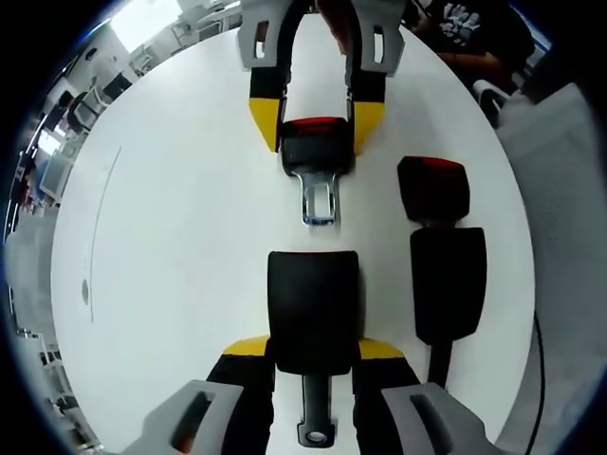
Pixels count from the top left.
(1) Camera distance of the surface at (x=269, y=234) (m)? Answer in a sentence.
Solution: Measured from the camera, the surface at (x=269, y=234) is 0.142 meters away.
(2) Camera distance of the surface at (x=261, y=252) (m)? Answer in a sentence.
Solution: Measured from the camera, the surface at (x=261, y=252) is 0.140 meters away.
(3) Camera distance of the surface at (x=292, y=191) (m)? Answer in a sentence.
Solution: Measured from the camera, the surface at (x=292, y=191) is 0.147 meters away.
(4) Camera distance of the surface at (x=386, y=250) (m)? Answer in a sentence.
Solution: Measured from the camera, the surface at (x=386, y=250) is 0.133 meters away.
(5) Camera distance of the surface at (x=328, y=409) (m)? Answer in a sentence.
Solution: Measured from the camera, the surface at (x=328, y=409) is 0.107 meters away.
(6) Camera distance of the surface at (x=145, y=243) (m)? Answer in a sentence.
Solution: Measured from the camera, the surface at (x=145, y=243) is 0.151 meters away.
